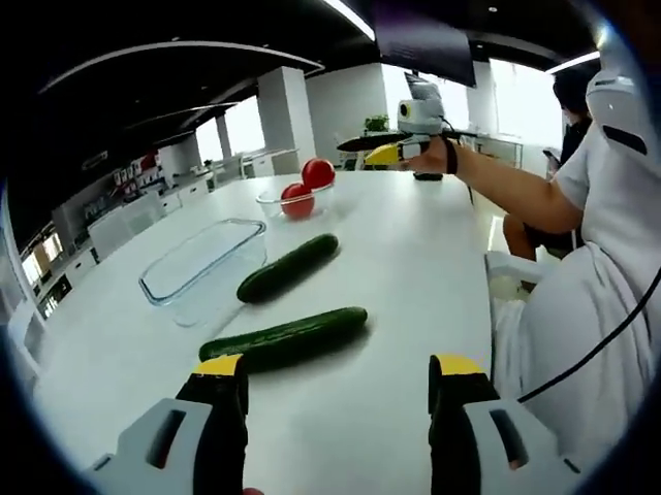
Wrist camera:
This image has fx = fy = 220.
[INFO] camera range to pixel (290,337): 6 inches
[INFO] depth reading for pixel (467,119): 121 inches
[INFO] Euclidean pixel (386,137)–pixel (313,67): 195 inches
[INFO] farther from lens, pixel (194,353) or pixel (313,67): pixel (313,67)
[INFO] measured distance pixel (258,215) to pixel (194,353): 16 inches
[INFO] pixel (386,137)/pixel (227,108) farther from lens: pixel (227,108)
